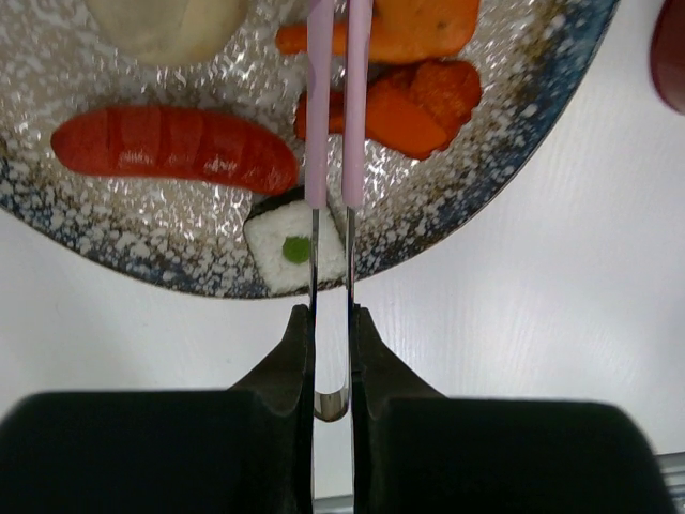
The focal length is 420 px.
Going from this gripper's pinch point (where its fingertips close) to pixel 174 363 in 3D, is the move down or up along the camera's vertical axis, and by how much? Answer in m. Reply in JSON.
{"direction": "down", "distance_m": 0.047}

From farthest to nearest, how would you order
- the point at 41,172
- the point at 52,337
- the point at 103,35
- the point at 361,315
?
the point at 52,337
the point at 41,172
the point at 103,35
the point at 361,315

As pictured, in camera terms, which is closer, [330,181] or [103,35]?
[103,35]

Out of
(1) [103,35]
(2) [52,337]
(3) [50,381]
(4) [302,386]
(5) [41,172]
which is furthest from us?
(3) [50,381]

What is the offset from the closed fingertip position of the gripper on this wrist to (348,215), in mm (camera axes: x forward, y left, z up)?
(55, -4, 41)

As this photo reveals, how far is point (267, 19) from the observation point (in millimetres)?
156

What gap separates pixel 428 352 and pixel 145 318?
18.2 centimetres

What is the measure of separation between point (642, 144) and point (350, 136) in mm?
178

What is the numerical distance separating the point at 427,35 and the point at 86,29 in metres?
0.12

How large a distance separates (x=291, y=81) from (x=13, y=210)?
0.430 ft

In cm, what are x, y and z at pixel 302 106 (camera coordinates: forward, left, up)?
(16.3, 1.6, 6.0)

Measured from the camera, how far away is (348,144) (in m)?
0.11

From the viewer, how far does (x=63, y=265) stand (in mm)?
219

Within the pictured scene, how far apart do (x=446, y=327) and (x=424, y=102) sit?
16.0 centimetres

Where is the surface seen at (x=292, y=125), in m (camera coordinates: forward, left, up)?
(0.180, 0.022, 0.058)

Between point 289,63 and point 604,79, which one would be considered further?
point 604,79

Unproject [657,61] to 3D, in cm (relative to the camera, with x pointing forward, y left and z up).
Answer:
(18.2, -13.8, 8.8)

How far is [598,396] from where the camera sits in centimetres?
33.2

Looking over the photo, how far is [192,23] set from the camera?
12.9cm

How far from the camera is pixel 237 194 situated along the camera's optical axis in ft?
0.64

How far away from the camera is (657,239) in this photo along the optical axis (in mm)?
244

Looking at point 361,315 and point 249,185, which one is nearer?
point 361,315

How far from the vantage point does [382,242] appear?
0.21 m

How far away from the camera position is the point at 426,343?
27.8 cm

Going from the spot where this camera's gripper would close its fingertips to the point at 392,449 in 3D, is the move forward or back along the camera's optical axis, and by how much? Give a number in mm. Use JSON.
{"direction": "back", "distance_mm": 101}

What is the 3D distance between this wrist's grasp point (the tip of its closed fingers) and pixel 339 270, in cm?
4.5

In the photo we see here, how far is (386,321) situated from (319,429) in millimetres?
122
